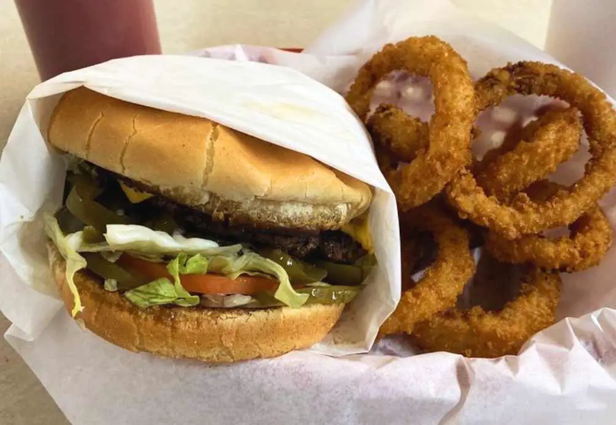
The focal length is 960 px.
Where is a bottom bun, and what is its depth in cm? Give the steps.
Position in the image: (193, 322)
Edges: (64, 303), (318, 340)
Apparent size = √((318 − 64)² + (340 − 303)²) = 257 px
True size ≈ 8.8 cm
Depth = focal length × true size / apparent size = 960 × 8.8 / 257 = 32.9 cm
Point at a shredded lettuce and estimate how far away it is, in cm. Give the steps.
Position in the image: (179, 266)
Edges: (50, 236), (307, 295)
Apparent size = √((307 − 50)² + (295 − 236)²) = 264 px
True size ≈ 9.0 cm
Depth = focal length × true size / apparent size = 960 × 9.0 / 264 = 32.7 cm
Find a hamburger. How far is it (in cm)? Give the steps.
Position in the image: (200, 235)
Edges: (64, 185), (358, 289)
Apparent size = √((358 − 64)² + (289 − 185)²) = 312 px
True size ≈ 10.7 cm
Depth = focal length × true size / apparent size = 960 × 10.7 / 312 = 32.9 cm
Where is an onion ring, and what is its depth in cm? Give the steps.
Position in the image: (441, 121)
Edges: (415, 37), (435, 195)
Apparent size = √((435 − 415)² + (195 − 37)²) = 159 px
True size ≈ 6.3 cm
Depth = focal length × true size / apparent size = 960 × 6.3 / 159 = 38.0 cm
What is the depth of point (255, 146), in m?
0.327
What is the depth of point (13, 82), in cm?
49.9
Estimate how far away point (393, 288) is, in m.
0.355
